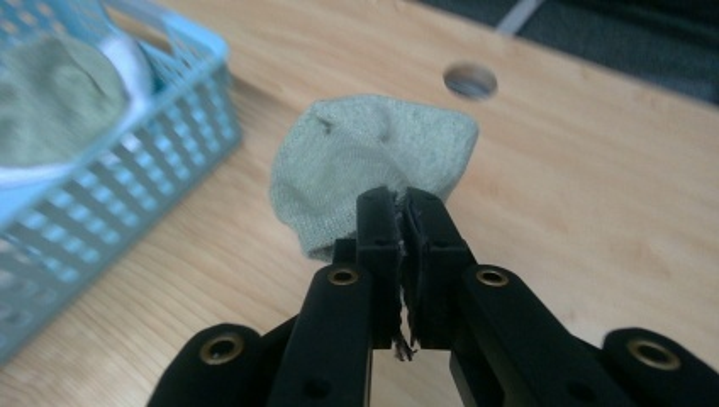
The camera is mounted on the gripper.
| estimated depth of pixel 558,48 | 1320 mm |
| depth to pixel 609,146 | 304 mm |
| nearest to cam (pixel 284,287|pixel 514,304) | pixel 514,304 |
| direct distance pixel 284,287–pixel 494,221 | 154 mm |
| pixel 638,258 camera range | 252 mm |
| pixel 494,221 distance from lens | 266 mm |
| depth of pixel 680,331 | 227 mm |
